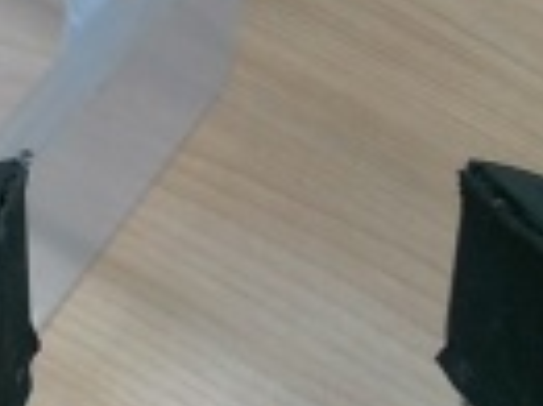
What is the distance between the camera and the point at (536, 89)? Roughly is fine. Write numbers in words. Twelve inches
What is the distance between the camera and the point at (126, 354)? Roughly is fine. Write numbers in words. Ten inches
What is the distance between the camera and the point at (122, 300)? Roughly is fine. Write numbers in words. Ten inches
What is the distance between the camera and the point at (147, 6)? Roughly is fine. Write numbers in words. Eight inches
